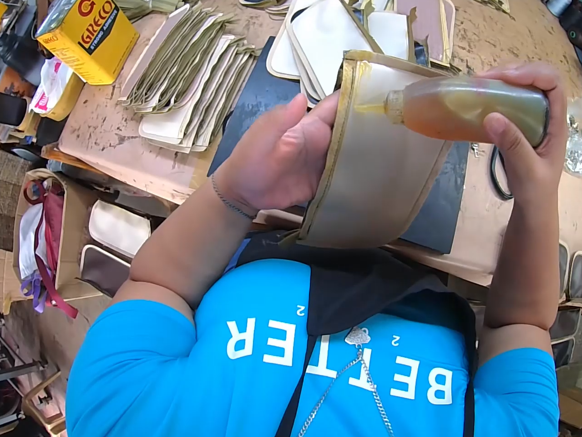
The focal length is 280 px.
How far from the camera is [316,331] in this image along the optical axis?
0.222 m

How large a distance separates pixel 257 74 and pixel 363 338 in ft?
1.430

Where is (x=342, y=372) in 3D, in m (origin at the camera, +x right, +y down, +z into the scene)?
(0.041, 0.127, 0.202)

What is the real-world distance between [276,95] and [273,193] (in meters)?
0.254

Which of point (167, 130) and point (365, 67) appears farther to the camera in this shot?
point (167, 130)

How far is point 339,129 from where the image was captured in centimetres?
22.2

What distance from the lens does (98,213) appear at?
64.9 centimetres

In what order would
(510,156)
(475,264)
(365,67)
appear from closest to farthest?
1. (510,156)
2. (365,67)
3. (475,264)

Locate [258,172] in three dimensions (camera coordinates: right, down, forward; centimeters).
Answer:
(-2.6, -3.6, 22.0)

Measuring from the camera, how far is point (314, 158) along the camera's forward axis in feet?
0.785

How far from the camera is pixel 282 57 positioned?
1.425 ft

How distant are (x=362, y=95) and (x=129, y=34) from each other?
616 millimetres

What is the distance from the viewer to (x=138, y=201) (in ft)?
4.123

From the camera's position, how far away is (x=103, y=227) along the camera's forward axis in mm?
646

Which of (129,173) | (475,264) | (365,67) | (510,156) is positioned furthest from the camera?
(129,173)

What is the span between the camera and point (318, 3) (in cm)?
39.3

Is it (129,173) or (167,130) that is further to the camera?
(129,173)

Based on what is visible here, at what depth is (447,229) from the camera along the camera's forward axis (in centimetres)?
39.0

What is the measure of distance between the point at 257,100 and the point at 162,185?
0.228 m

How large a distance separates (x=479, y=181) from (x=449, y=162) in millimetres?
81

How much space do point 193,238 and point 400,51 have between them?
436 millimetres

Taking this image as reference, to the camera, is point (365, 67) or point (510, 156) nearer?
point (510, 156)

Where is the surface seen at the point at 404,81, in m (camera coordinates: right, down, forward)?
(0.094, -0.113, 0.199)
